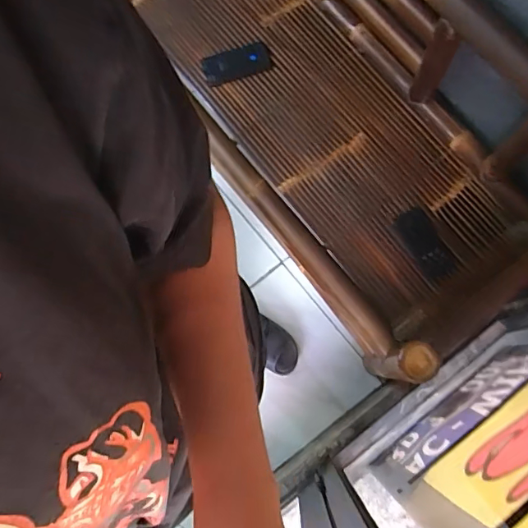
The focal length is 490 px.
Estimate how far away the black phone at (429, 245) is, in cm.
107.4
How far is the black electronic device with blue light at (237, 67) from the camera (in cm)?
117.7
